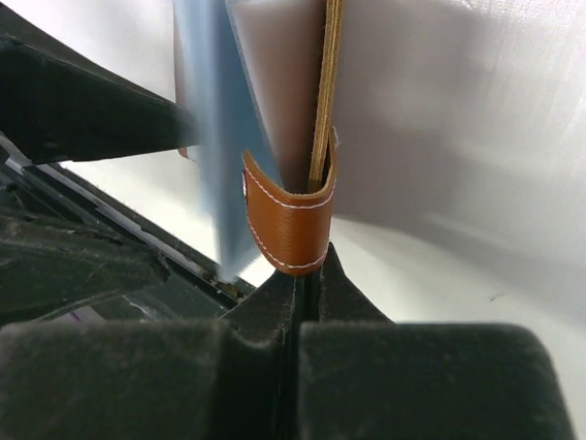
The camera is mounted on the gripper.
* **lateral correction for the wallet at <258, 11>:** left
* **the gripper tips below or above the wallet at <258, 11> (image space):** below
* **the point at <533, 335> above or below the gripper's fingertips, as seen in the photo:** below
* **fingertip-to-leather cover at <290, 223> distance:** 5 centimeters
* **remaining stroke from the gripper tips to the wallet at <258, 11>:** 3 centimeters
